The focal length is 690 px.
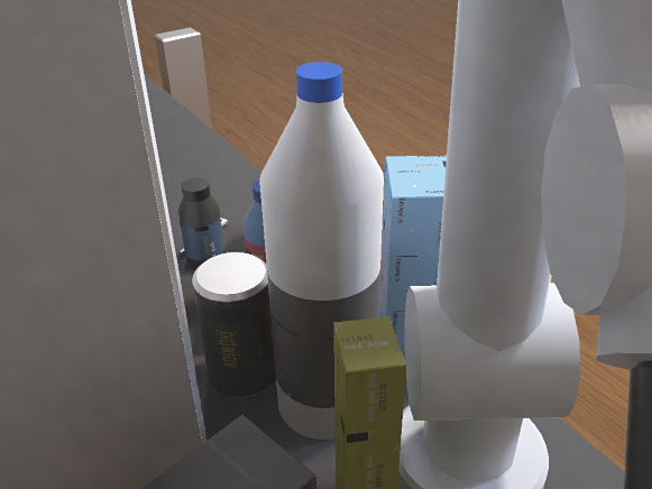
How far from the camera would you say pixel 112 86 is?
13.89 inches

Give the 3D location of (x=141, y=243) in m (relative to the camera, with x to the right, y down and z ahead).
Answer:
(-0.110, 0.000, 0.409)

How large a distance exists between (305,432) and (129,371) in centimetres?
18.6

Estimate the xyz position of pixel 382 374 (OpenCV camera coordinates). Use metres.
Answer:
(0.033, 0.076, 0.401)

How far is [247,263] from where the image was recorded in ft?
1.94

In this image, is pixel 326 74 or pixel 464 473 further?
pixel 464 473

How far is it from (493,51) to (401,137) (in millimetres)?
2334

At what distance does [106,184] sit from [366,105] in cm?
259.4

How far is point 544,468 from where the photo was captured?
519 mm

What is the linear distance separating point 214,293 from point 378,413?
195 millimetres

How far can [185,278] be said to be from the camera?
77.3cm

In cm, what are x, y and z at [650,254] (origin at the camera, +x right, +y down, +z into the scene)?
(11.4, 0.3, 24.1)

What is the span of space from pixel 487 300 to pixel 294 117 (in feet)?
0.56

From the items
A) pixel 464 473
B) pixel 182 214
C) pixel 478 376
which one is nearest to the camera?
pixel 478 376

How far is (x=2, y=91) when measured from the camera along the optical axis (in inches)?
13.37

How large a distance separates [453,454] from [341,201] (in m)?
0.20

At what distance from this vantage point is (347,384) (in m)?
0.40

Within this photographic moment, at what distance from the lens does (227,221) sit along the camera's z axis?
0.86m

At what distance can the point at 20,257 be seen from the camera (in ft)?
1.29

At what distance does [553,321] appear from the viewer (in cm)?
44.2

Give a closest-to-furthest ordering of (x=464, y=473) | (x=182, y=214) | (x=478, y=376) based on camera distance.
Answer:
(x=478, y=376) < (x=464, y=473) < (x=182, y=214)
